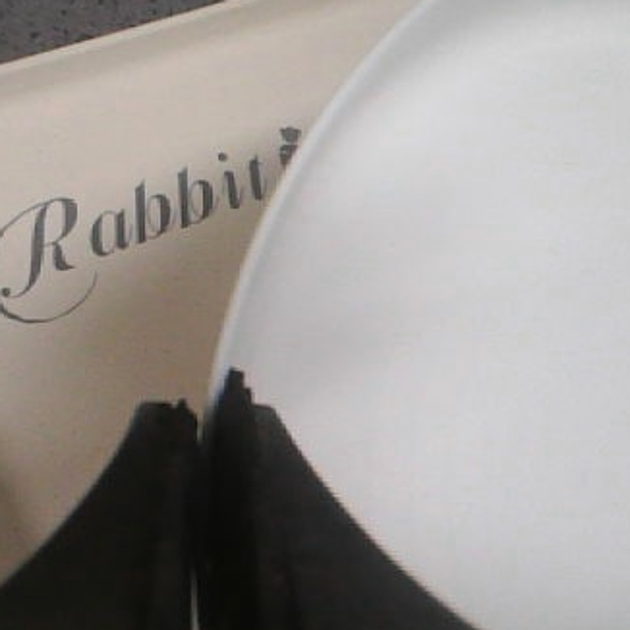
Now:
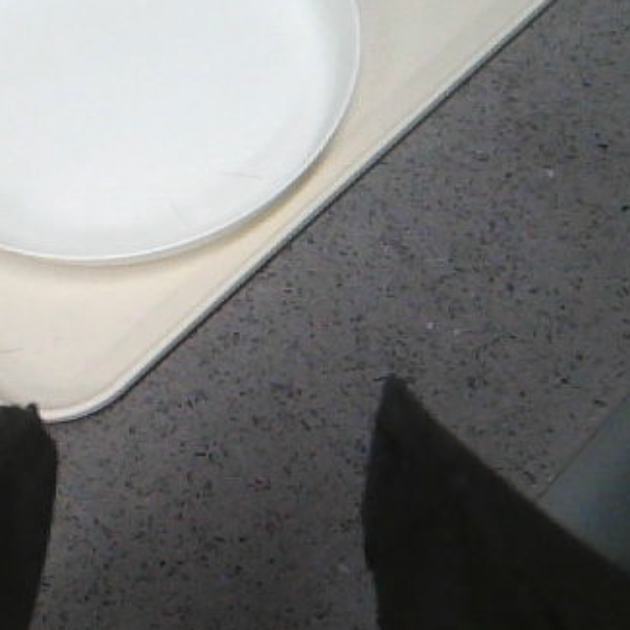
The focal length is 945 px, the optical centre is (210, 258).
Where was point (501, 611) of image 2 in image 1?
on the gripper
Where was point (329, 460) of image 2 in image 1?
out of view
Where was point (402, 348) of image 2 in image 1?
out of view
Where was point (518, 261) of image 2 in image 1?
out of view
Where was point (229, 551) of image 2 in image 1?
out of view
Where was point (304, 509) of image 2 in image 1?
out of view
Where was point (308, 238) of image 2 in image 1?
out of view
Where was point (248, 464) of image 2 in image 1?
out of view
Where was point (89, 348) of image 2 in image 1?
out of view
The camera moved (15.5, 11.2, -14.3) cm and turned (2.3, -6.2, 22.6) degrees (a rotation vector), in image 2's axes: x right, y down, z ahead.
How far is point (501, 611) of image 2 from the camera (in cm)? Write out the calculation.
Same point in image 1: it moves with the camera, so can't triangulate
Estimated depth ≈ 8.3 cm
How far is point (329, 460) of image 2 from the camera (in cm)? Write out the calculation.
Same point in image 1: out of view, so can't triangulate
Estimated depth ≈ 29.0 cm
